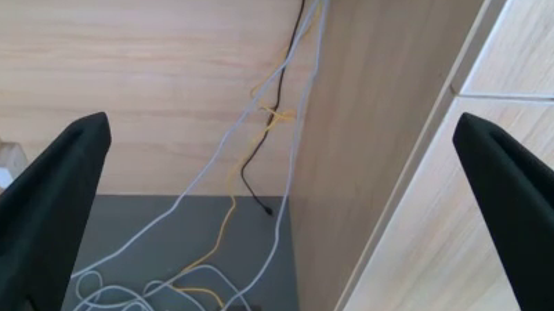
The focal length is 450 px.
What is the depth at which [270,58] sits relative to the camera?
945mm

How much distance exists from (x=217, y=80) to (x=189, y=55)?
0.08 m

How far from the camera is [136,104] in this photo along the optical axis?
101.6cm

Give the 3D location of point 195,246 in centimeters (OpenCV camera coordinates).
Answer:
(-20.6, 23.1, 116.4)

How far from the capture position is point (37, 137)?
107.5 cm

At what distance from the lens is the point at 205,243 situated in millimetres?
1172

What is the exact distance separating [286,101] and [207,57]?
20.3cm

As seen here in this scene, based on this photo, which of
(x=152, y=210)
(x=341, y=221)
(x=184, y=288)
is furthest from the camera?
(x=152, y=210)

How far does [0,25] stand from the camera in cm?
85.2

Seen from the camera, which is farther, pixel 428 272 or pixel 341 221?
pixel 341 221

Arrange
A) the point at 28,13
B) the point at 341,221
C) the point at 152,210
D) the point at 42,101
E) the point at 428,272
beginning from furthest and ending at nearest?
the point at 152,210 → the point at 42,101 → the point at 28,13 → the point at 341,221 → the point at 428,272

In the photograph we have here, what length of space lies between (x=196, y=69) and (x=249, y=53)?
117mm

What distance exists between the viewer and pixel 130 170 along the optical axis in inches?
46.30

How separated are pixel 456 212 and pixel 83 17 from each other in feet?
2.38

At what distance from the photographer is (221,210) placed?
1.23 m

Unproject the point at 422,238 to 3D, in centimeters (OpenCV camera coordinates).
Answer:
(17.9, 10.3, 58.7)

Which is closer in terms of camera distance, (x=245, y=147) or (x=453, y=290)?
(x=453, y=290)

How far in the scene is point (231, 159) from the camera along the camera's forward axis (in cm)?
116.4

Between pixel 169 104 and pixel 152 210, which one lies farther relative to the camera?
pixel 152 210

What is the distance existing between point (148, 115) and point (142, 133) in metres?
0.06

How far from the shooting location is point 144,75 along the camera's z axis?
95.9 cm

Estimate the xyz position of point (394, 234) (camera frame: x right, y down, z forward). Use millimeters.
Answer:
(144, 97, 580)

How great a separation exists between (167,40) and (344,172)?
0.44m
